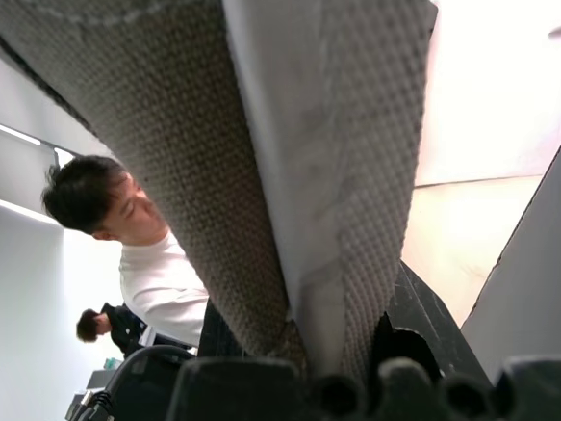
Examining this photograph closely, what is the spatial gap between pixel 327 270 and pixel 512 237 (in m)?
0.213

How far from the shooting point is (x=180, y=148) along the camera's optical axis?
0.060 m

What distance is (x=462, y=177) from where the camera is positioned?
341 millimetres

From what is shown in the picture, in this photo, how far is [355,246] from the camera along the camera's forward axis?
0.064 m

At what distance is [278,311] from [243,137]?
0.029m

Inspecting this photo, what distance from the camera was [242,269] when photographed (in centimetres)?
6.3

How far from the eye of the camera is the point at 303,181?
0.208ft

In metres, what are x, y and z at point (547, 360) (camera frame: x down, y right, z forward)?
(0.025, 0.044, 0.061)

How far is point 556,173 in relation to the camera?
0.214 metres

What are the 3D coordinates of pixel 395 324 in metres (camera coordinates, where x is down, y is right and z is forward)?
(0.019, 0.020, 0.064)

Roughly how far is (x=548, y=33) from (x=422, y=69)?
1.125 ft

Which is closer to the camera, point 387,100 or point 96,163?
point 387,100

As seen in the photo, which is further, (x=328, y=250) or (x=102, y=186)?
(x=102, y=186)

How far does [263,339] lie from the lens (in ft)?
0.206

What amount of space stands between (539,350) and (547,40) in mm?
258

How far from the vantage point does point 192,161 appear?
61 millimetres

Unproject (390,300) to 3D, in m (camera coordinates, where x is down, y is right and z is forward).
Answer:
(0.016, 0.020, 0.068)

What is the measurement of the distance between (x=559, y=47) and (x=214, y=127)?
34.9 cm

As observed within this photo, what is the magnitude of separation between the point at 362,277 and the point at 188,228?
0.098 ft

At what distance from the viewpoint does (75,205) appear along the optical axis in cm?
87.4

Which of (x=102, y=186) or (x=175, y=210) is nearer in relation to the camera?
(x=175, y=210)
